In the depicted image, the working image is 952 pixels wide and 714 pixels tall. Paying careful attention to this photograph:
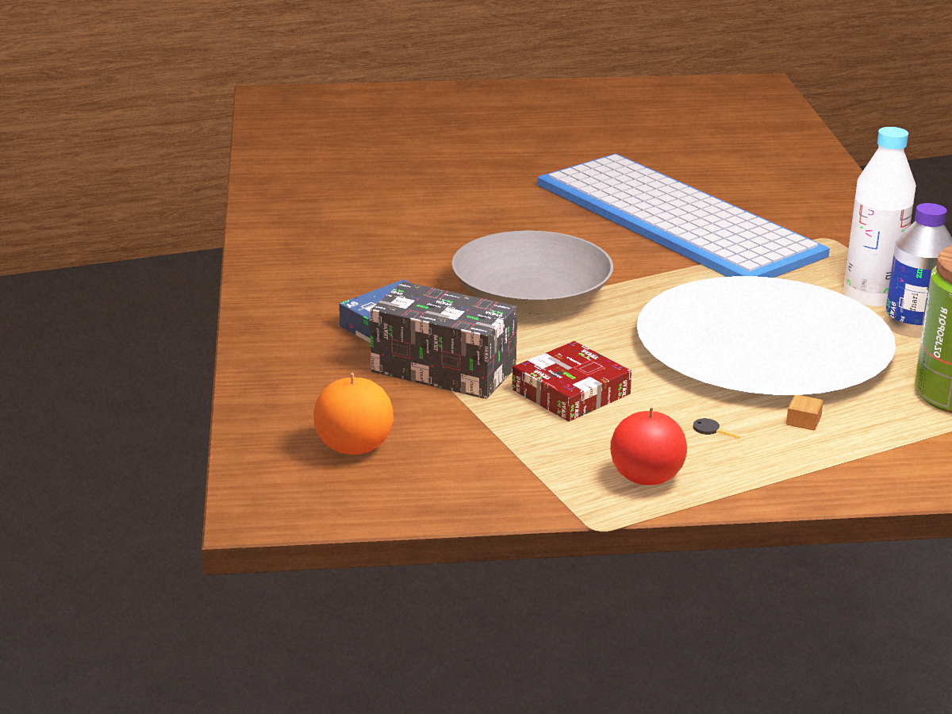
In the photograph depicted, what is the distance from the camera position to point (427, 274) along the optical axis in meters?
1.858

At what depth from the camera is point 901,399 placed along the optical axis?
63.96 inches

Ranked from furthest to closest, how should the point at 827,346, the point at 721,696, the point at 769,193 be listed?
the point at 721,696
the point at 769,193
the point at 827,346

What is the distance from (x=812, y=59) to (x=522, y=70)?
77.7 cm

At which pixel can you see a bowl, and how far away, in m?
(533,270), 1.854 m

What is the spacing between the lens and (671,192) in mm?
2030

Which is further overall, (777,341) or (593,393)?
(777,341)

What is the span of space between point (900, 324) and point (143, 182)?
2.390 meters

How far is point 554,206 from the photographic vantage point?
2.029m

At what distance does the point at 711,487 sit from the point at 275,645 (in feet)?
4.260

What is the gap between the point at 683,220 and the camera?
1.958 m

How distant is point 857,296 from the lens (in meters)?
1.804

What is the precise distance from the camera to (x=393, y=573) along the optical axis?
2.796 metres

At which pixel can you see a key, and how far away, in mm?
(712, 428), 1566 mm

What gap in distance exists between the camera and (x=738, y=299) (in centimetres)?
179.1

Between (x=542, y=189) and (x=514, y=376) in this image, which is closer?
(x=514, y=376)

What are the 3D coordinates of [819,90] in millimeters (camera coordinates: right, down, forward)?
(868, -675, 4261)

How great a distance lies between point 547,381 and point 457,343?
0.306ft

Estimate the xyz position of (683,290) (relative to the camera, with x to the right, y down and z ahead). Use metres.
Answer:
(0.221, -0.070, 1.792)
